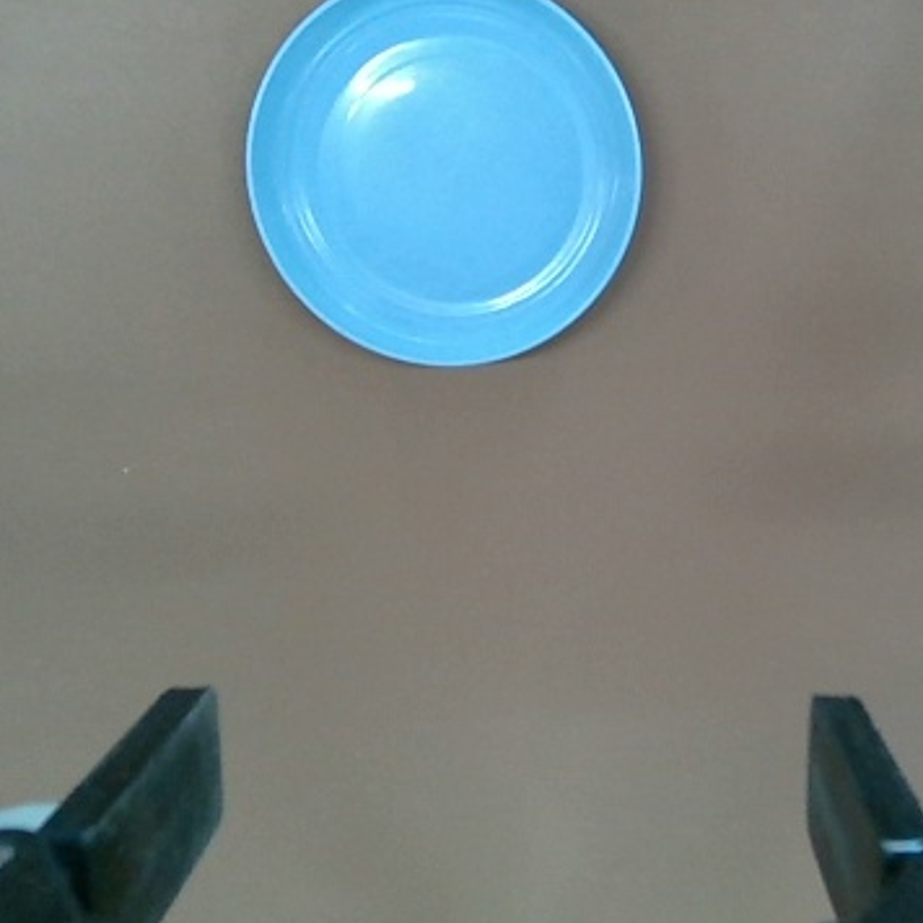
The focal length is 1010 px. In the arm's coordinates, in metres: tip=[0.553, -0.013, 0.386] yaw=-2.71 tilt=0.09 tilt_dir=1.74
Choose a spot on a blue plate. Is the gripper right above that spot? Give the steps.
Blue plate: at (442, 128)
Spot straight below the gripper: (579, 319)
Error right in the image ≈ -0.069 m
Error up in the image ≈ 0.101 m
Image right, in the arm's axes = (cos(yaw), sin(yaw)) = (cos(-2.71), sin(-2.71)) = (-0.908, -0.418)
Image up, in the arm's axes = (-sin(yaw), cos(yaw)) = (0.418, -0.908)
Move = error right × image right + error up × image up = -0.069 × (-0.908, -0.418) + 0.101 × (0.418, -0.908) = (0.105, -0.063) m
Goal = tip + move = (0.553, -0.013) + (0.105, -0.063) = (0.658, -0.076) m
Distance to move = √(0.105² + (-0.063)²) = 0.122 m
Lined up (within 0.02 m)? 0.122 ≥ 0.02, so no
